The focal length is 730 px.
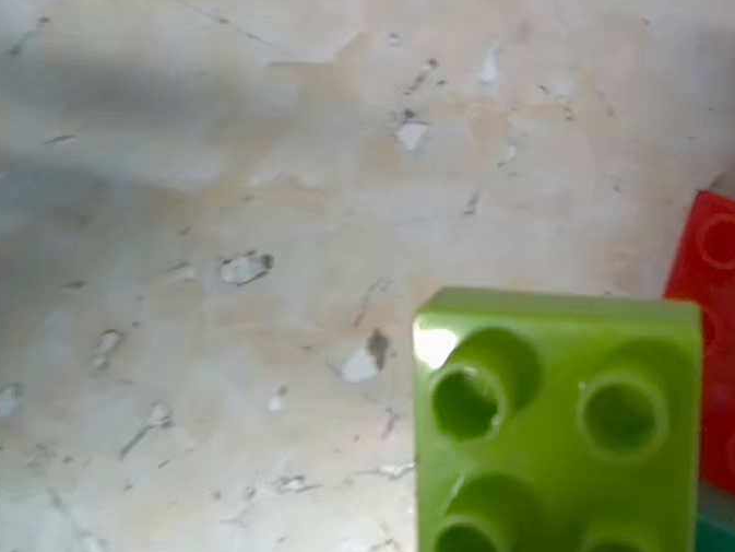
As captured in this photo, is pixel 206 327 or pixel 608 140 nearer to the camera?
pixel 608 140

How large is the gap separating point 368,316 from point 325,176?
0.03m

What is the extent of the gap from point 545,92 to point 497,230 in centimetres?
3.1

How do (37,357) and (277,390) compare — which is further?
(37,357)

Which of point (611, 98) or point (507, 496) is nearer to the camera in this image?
point (507, 496)

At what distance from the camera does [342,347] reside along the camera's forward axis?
0.18 m

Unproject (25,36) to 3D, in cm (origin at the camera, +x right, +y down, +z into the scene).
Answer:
(-9.0, -6.3, 22.4)

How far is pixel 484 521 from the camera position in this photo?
7.2cm

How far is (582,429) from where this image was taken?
68 mm

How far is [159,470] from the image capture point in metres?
0.20

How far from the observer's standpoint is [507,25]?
16.3 centimetres

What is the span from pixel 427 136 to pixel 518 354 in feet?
0.35

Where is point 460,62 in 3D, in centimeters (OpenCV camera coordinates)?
(2.3, -4.7, 16.8)

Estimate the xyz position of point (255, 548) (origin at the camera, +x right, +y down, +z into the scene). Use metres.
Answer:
(-0.024, 0.060, 0.193)

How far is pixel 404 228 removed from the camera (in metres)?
0.17

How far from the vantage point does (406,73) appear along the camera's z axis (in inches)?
6.86

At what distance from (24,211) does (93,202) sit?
0.073 ft

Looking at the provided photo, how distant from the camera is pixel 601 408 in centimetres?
6.9

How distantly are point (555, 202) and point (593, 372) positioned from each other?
9.5 centimetres

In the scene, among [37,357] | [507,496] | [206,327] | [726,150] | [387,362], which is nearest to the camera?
[507,496]

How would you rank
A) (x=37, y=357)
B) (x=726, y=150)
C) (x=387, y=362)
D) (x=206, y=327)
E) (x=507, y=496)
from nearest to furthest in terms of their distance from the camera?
(x=507, y=496), (x=726, y=150), (x=387, y=362), (x=206, y=327), (x=37, y=357)

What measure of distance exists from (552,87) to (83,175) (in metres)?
0.13

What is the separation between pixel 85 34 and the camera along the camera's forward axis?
8.45 inches
